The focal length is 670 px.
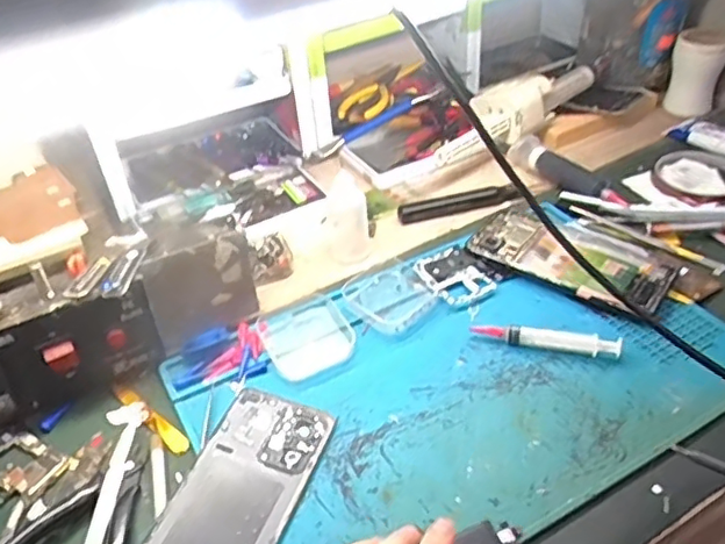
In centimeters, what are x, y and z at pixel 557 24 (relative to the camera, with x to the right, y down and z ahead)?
(27.8, -35.3, 96.0)

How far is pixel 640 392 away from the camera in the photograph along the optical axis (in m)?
0.456

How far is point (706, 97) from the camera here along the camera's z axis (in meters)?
0.732

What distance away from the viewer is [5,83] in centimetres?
66.9

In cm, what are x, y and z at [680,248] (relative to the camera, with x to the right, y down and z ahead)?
(26.6, -2.0, 56.4)

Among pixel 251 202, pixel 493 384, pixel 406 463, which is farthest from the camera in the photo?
pixel 251 202

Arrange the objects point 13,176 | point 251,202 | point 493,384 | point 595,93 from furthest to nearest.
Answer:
point 595,93
point 251,202
point 13,176
point 493,384

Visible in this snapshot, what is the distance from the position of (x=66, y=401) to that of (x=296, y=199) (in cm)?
29.6

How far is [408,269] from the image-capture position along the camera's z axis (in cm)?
56.0

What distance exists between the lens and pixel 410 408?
0.460 meters

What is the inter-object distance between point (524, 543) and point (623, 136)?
495 mm

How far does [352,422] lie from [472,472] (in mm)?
86

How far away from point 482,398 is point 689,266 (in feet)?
0.725

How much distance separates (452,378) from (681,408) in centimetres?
15.0

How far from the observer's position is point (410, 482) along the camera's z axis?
41.5 cm

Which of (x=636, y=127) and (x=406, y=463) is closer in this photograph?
(x=406, y=463)

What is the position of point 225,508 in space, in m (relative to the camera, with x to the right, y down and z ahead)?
(-0.082, 0.143, 0.406)

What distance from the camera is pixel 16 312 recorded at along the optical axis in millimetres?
434

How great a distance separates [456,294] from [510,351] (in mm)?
71

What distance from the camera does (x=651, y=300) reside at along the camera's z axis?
0.507m

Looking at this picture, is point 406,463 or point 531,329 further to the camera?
point 531,329

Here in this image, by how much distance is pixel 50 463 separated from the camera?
1.457ft

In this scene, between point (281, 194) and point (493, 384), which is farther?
point (281, 194)
